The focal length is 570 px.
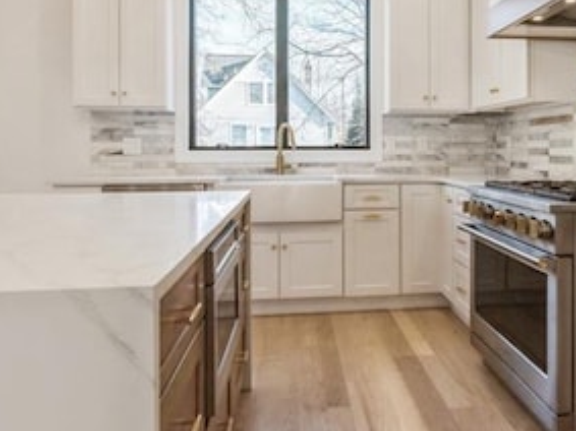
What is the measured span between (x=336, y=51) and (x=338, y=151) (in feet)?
2.55

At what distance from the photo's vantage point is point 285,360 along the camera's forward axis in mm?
3049

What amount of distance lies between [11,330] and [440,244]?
10.5ft

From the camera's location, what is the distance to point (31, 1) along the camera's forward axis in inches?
164

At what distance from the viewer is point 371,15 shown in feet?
13.8

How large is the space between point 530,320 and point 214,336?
1.28m

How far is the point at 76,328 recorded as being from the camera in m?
0.90

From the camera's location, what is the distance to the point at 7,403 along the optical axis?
0.91 m

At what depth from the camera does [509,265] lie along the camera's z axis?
232cm

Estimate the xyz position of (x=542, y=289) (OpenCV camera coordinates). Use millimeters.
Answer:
(946, 274, 2015)

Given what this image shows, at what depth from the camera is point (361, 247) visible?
3.78m

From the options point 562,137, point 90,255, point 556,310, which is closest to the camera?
point 90,255

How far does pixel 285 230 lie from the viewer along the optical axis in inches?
149

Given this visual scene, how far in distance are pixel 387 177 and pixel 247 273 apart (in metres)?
1.61

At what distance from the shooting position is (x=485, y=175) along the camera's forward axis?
4.11 metres

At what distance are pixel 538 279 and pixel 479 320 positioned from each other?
0.71 m

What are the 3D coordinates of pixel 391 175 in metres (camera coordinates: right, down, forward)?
(0.79, -0.30, 4.16)

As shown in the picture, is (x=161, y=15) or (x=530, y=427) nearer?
(x=530, y=427)

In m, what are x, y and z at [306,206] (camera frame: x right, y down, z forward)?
(0.14, -0.07, 3.72)

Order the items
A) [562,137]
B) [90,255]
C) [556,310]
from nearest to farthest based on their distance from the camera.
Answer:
[90,255] → [556,310] → [562,137]

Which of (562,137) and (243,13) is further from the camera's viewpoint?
(243,13)

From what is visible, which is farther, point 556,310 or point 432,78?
point 432,78

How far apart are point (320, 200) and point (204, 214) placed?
2.02 metres
